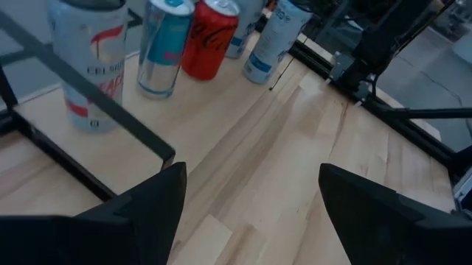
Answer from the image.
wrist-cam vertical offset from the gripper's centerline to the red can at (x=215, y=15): up: 98 mm
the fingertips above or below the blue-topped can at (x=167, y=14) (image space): below
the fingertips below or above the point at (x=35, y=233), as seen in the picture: above
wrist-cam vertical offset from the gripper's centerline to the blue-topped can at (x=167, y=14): up: 89 mm
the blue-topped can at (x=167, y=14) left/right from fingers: left: 84 mm
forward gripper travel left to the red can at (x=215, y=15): 254 mm
